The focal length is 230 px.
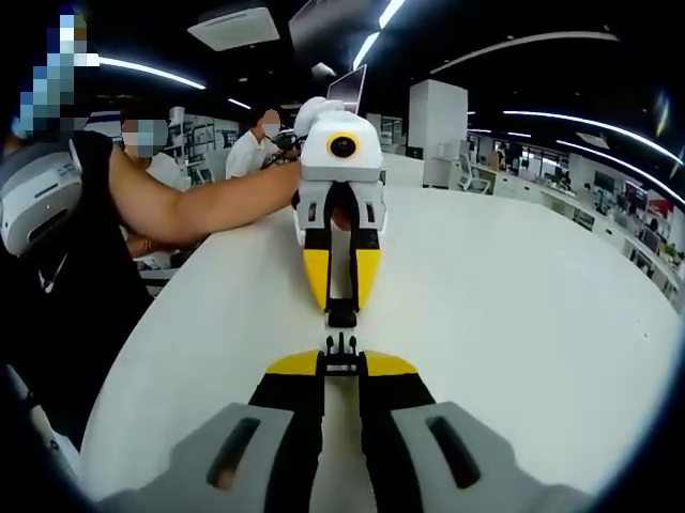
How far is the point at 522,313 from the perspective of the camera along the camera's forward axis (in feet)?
0.513

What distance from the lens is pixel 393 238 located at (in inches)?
11.78

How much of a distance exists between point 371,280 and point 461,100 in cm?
532.3

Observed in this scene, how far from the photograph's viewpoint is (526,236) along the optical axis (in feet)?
1.083

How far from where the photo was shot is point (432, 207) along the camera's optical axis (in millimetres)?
450

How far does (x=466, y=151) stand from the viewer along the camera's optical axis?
311.4 centimetres

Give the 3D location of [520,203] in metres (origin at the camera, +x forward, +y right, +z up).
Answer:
(0.619, 0.657, 0.191)

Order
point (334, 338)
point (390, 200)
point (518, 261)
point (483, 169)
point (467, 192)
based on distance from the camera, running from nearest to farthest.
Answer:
point (334, 338) < point (518, 261) < point (390, 200) < point (467, 192) < point (483, 169)

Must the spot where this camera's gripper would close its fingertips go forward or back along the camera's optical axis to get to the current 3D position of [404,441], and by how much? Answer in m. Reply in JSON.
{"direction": "back", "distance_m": 0.085}

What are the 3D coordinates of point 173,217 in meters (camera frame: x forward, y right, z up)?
(0.285, -0.267, 0.061)

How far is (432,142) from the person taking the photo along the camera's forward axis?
3.924 m

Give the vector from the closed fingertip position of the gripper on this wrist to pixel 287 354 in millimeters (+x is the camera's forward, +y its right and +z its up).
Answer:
(8, -47, -9)

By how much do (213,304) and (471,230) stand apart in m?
0.387

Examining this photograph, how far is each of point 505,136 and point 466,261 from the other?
19.072 feet

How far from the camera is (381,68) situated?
11.204 feet

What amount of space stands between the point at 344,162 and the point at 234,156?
62.27 inches

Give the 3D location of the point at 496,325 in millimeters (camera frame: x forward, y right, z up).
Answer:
(150, 129, -58)

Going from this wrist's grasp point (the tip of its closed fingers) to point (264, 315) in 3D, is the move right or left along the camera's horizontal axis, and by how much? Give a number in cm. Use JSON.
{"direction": "left", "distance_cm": 7.2}

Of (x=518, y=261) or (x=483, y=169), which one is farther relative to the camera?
(x=483, y=169)

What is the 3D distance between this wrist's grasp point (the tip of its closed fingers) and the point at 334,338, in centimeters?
2.7

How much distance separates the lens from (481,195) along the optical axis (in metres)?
0.648

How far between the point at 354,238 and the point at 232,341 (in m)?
0.125

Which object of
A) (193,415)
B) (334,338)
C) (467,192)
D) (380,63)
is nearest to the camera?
(193,415)

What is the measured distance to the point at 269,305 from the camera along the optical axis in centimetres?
17.9

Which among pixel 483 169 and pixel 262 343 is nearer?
pixel 262 343

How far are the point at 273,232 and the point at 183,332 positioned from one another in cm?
20.6

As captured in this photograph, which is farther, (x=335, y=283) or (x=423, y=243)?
(x=423, y=243)
